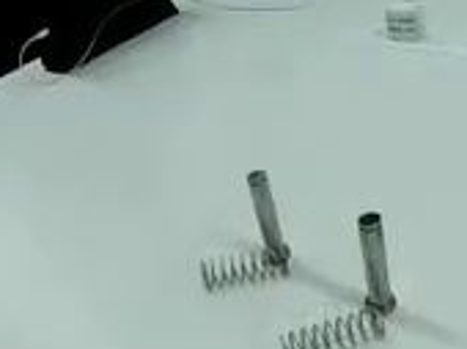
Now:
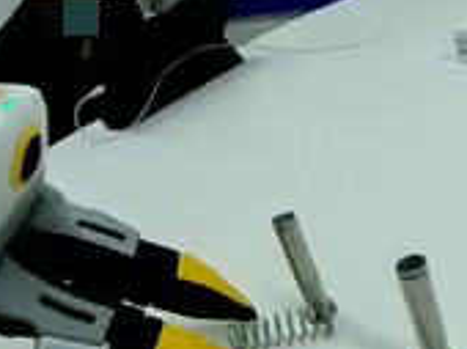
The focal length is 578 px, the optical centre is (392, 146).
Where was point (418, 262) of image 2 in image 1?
[375, 219]
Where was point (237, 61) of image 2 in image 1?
[172, 12]
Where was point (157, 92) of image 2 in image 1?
[98, 38]
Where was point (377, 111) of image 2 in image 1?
[313, 77]
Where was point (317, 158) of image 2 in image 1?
[259, 117]
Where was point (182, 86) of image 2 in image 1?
[121, 33]
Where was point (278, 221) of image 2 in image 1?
[251, 177]
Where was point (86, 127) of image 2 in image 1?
[26, 67]
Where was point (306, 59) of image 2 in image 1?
[241, 17]
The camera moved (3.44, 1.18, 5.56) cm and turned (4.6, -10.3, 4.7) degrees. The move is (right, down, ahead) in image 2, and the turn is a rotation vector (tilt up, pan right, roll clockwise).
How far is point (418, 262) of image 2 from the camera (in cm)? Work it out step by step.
Same point in image 1: (375, 219)
Lens distortion: small
With the camera's turn undone = (375, 219) rotated by (-4.6, 10.3, -4.7) degrees = (488, 265)
Shift in x = 488 - 418 = 70 px
Pixels from centre = 488 - 392 = 96 px
Depth = (focal length * move right - pixels from centre * move ahead) / shift = (578 * 3.44 - 96 * 5.56) / 70 = (1988.32 - 533.76) / 70 = 1454.56 / 70 = 20.8 cm
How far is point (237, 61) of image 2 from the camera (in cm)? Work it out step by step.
Same point in image 1: (172, 12)
Lens distortion: too large to triangulate
Depth ≈ 84.2 cm
